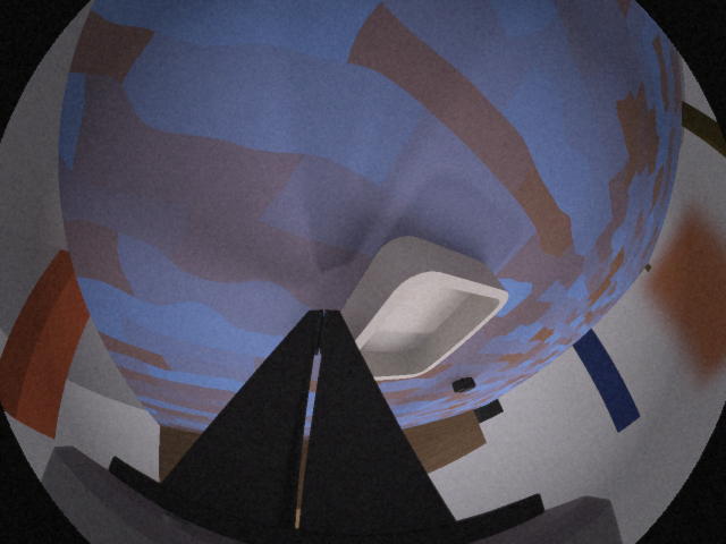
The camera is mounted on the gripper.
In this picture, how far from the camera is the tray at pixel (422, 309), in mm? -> about 133 millimeters
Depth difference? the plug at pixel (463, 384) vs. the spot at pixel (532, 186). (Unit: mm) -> about 189 millimeters
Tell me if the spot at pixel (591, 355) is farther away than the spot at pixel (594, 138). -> yes
